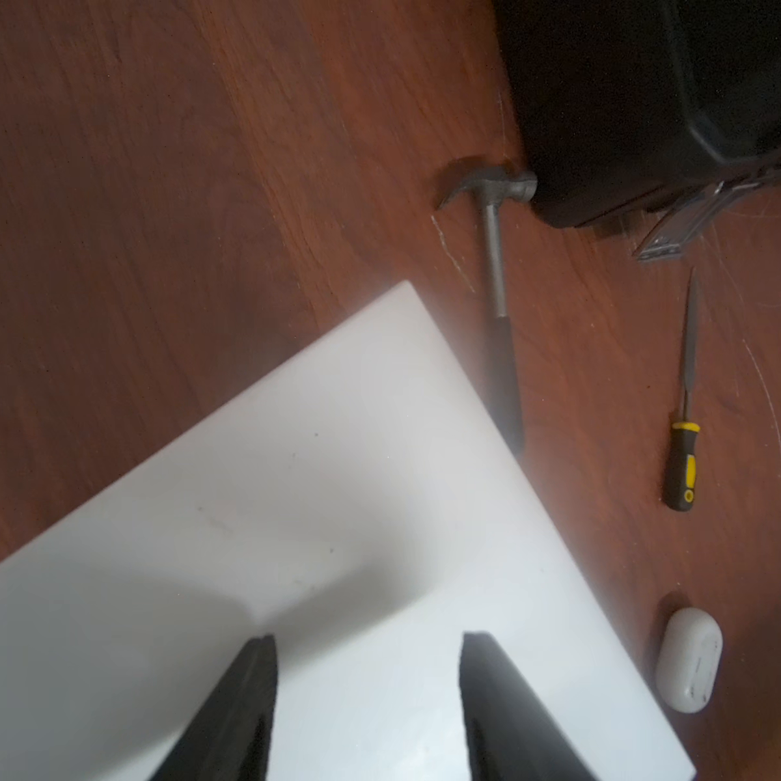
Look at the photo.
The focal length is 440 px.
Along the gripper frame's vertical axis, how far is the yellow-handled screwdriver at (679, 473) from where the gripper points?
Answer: down by 4.1 inches
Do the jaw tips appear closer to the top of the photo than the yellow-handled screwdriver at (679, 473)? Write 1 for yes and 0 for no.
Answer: 0
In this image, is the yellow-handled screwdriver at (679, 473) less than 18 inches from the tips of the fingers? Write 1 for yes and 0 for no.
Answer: 1
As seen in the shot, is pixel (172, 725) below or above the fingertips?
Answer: below
